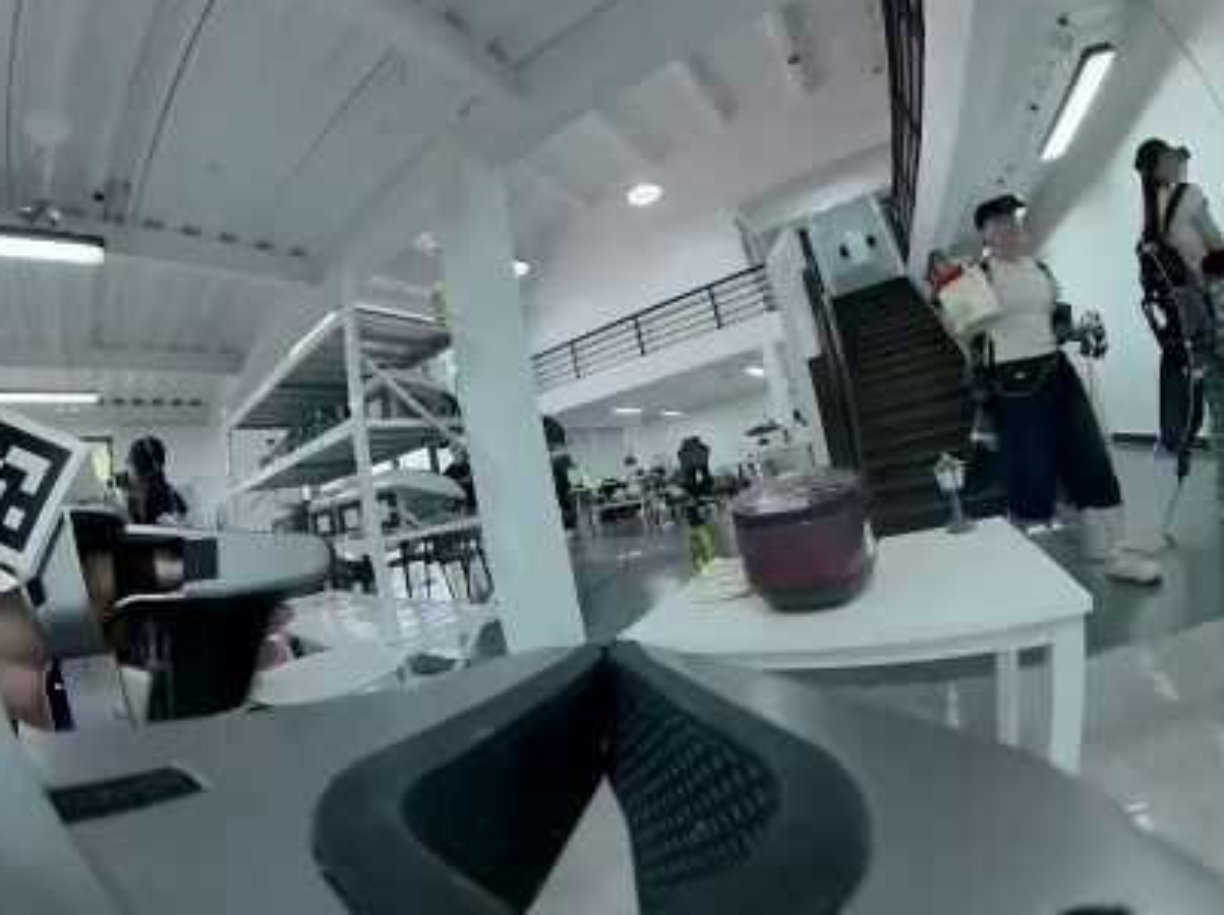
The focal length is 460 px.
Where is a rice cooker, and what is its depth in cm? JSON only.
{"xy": [804, 544], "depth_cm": 74.7}
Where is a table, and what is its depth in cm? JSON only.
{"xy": [959, 596], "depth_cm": 65.0}
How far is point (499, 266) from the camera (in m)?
1.970
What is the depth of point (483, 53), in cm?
159.7
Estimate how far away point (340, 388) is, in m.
2.365
